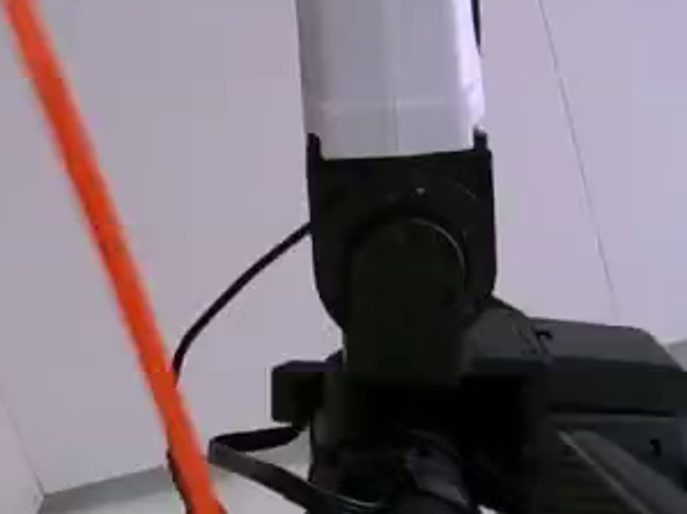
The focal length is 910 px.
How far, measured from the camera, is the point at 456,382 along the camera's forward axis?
0.298 metres

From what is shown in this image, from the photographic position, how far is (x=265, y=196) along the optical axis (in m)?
0.842

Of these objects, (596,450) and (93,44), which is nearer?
(596,450)

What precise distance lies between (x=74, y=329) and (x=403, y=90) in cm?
67.5

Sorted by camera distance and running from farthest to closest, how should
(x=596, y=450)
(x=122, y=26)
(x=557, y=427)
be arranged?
(x=122, y=26) > (x=557, y=427) > (x=596, y=450)

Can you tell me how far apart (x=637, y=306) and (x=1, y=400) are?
0.629 metres

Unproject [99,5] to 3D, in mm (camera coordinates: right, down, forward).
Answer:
(-215, -223, 764)

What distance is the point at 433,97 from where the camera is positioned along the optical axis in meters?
0.278

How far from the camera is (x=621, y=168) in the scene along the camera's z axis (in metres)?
0.856

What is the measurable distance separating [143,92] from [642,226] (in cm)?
47.1

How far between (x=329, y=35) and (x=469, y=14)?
1.69 inches

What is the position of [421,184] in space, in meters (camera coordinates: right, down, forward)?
(0.023, -0.022, 0.282)

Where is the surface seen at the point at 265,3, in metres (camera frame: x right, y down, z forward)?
(-0.068, -0.223, 0.776)

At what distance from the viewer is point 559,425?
0.320 m

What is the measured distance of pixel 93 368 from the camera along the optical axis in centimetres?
89.5

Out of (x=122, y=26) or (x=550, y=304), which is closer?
(x=122, y=26)

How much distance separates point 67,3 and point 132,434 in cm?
44.2

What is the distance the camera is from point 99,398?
0.908m

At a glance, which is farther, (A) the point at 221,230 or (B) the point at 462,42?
(A) the point at 221,230

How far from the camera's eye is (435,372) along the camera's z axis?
296 mm

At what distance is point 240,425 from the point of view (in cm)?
93.3

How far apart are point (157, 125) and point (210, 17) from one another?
11.1 centimetres

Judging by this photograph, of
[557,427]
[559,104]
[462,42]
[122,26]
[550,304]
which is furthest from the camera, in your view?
[550,304]
